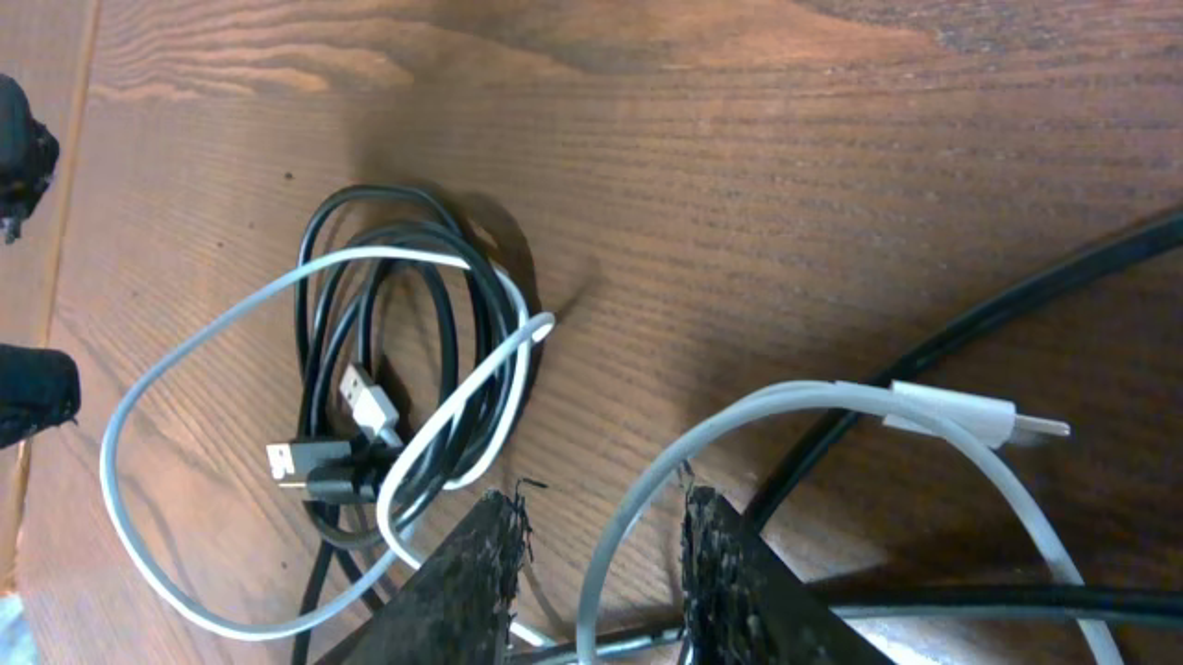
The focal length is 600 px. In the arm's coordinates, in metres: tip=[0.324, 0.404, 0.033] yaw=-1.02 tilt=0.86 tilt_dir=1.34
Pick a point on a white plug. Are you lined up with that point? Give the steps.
White plug: pixel (987, 416)
Going straight down, the gripper lands at: (648, 532)
Offset right in the image ≈ 0.052 m
Offset up in the image ≈ 0.021 m
Image right, in the arm's axes = (cos(yaw), sin(yaw)) = (cos(-1.02), sin(-1.02)) = (0.523, -0.852)
Image up, in the arm's axes = (-sin(yaw), cos(yaw)) = (0.852, 0.523)
Move = offset right × image right + offset up × image up = 0.052 × (0.523, -0.852) + 0.021 × (0.852, 0.523) = (0.045, -0.033) m
Goal = tip + move = (0.324, 0.404) + (0.045, -0.033) = (0.369, 0.371) m
Distance to move = √(0.045² + (-0.033)²) = 0.056 m
Lined up (within 0.02 m)? 0.056 ≥ 0.02, so no
